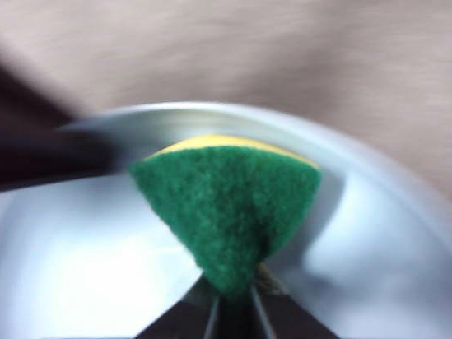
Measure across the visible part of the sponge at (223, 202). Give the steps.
Physical span ~ 4.5 cm
Edge pixels: (178, 237), (289, 152)
Span in the image = sqrt((289 - 178)**2 + (237 - 152)**2) = 140 px
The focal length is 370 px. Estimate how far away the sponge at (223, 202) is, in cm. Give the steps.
Distance from the camera = focal length * physical span / span in the image = 370 * 4.5 / 140 = 11.9 cm
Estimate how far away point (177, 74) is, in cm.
29.4
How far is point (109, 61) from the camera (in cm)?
32.2
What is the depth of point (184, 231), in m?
0.111
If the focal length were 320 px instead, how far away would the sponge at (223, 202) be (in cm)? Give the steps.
Distance from the camera = focal length * physical span / span in the image = 320 * 4.5 / 140 = 10.3 cm
